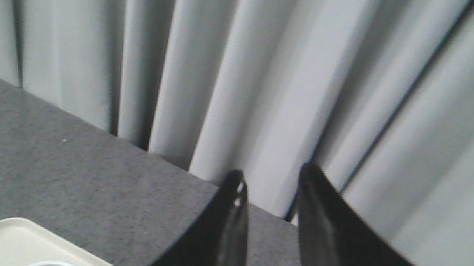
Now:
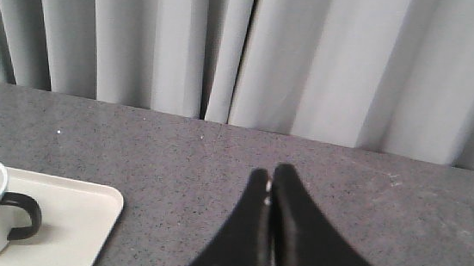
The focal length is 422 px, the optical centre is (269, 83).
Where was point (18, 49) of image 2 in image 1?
[128, 105]
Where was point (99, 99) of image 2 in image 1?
[192, 170]
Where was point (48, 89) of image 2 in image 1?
[146, 144]
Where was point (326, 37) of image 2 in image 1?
[458, 177]
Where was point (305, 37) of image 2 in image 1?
[433, 172]
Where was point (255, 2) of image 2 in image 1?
[386, 126]
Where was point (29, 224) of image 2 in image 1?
out of view
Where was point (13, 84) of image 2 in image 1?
[115, 133]
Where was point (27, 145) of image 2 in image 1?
[117, 220]
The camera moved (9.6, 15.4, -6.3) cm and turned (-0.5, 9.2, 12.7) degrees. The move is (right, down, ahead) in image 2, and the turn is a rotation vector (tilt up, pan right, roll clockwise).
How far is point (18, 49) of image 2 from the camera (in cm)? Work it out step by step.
Same point in image 1: (128, 105)
Lens distortion: small
With the camera's turn undone = (128, 105) rotated by (0.5, -9.2, -12.7) degrees = (57, 143)
Parallax in y = 143 - 49 = 94 px
Pixels from centre = 143 - 83 = 60 px
Depth = (focal length · move down - pixels from centre · move ahead) / parallax = (422 · 15.4 - 60 · (-6.3)) / 94 = (6498.8 - (-378)) / 94 = 6876.8 / 94 = 73.2 cm
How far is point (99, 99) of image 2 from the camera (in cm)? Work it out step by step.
Same point in image 1: (192, 170)
Lens distortion: small
With the camera's turn undone = (192, 170) rotated by (0.5, -9.2, -12.7) degrees = (142, 193)
Parallax in y = 193 - 99 = 94 px
Pixels from centre = 193 - 83 = 110 px
Depth = (focal length · move down - pixels from centre · move ahead) / parallax = (422 · 15.4 - 110 · (-6.3)) / 94 = (6498.8 - (-693)) / 94 = 7191.8 / 94 = 76.5 cm
